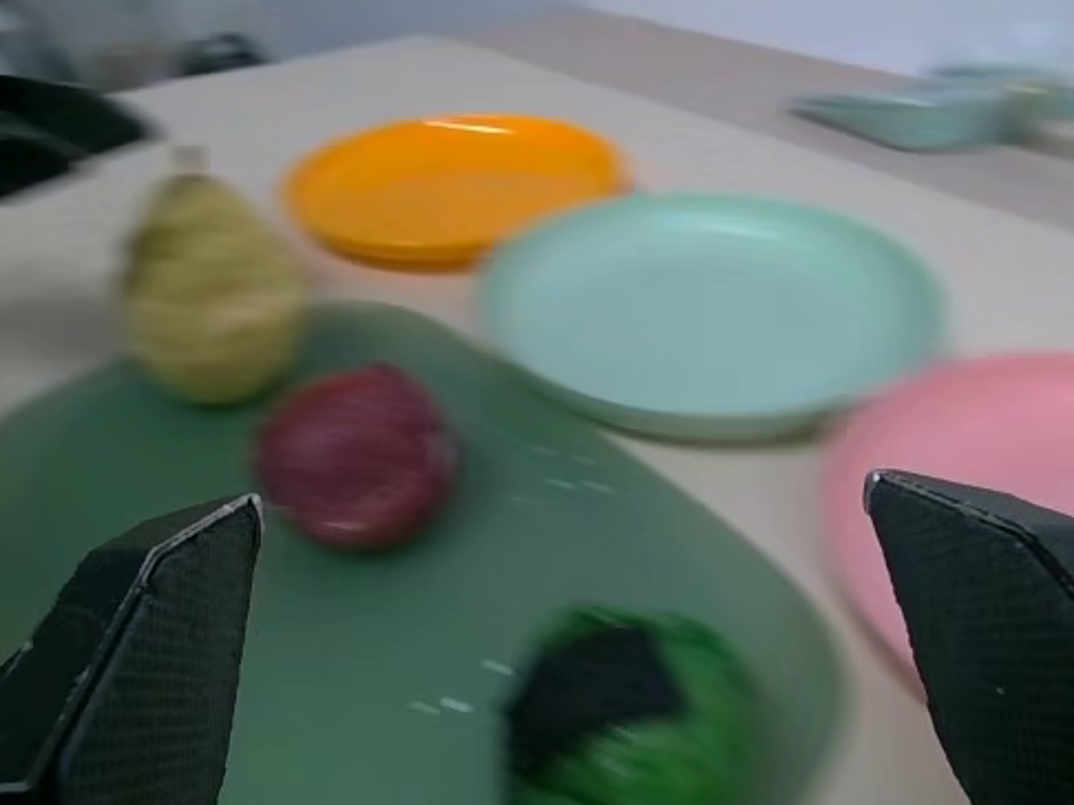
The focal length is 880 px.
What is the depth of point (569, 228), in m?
0.441
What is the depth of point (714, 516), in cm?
28.8
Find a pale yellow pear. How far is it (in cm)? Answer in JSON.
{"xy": [215, 286], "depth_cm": 31.5}
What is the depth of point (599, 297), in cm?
40.8
